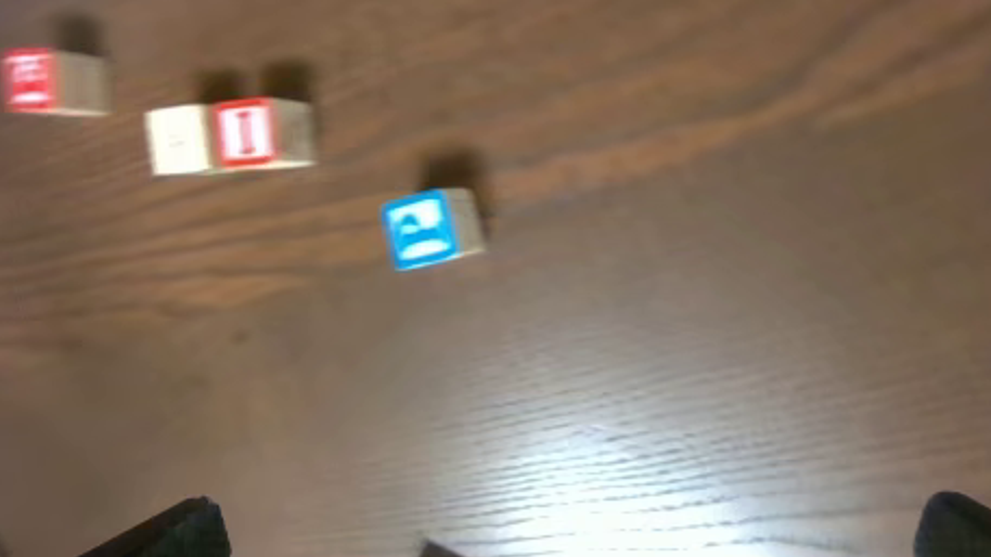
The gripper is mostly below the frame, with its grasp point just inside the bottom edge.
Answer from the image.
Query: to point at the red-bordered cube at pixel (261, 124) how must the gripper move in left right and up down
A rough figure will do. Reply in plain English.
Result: 0.14 meters left and 0.01 meters up in the end effector's frame.
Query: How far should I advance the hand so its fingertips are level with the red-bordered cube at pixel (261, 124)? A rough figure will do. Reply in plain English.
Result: 0.24 meters from the fingertips.
